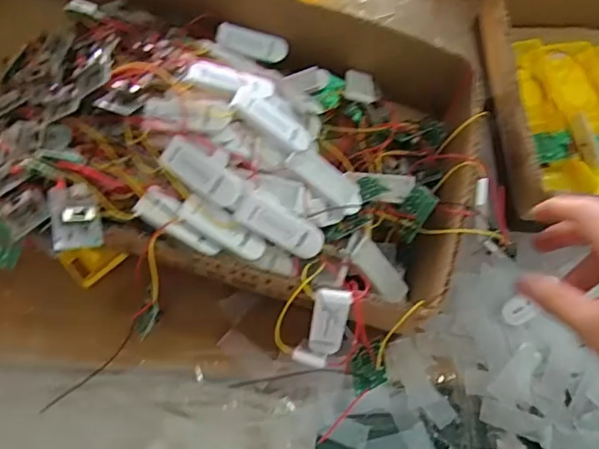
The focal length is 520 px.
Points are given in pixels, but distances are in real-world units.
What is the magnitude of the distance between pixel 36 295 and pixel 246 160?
8.00 inches

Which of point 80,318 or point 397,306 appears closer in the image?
point 397,306

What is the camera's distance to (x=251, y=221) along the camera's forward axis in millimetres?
319

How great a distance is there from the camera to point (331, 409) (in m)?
0.35

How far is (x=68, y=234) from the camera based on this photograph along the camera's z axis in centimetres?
29.3

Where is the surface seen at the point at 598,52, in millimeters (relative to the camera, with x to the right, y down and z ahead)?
(252, -145, 449)

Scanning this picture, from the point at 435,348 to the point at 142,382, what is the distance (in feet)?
0.69

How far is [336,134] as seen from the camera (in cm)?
42.6

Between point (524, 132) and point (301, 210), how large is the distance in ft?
0.54

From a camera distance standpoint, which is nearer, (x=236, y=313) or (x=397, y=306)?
(x=397, y=306)

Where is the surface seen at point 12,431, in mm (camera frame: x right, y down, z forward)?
(-193, 139, 344)

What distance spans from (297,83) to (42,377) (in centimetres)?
29.0

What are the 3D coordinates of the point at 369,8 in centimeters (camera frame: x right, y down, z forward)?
(7.2, -22.4, 54.3)

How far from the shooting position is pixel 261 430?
350 millimetres

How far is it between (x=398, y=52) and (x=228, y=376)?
281 millimetres

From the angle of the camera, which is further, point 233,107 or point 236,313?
point 236,313

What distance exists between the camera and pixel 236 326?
0.39 meters

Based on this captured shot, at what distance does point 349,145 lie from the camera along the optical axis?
41.0 cm

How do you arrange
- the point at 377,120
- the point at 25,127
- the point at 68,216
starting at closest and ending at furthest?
the point at 68,216, the point at 25,127, the point at 377,120

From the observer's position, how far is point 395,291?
1.200ft

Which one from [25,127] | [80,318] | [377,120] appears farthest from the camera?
[377,120]

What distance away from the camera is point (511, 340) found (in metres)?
0.39

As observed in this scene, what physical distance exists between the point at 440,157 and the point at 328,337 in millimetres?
160
